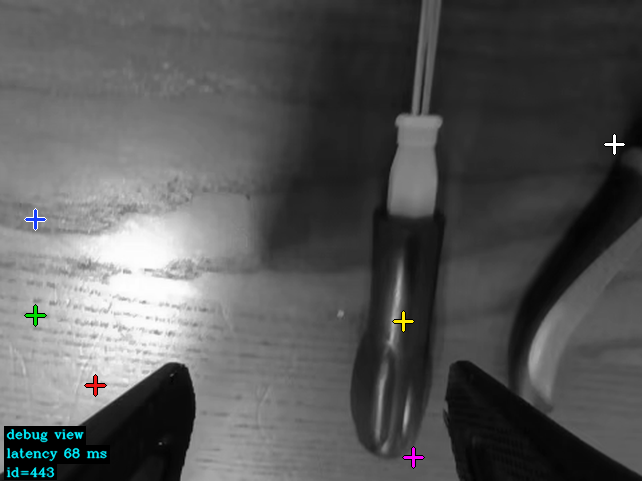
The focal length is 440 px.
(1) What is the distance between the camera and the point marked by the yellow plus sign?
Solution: approximately 11.4 cm
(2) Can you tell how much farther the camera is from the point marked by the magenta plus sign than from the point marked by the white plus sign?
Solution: approximately 4.0 cm
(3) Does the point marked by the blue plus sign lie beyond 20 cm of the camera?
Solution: no
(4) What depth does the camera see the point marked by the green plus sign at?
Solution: approximately 12.9 cm
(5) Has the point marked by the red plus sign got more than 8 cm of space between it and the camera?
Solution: yes
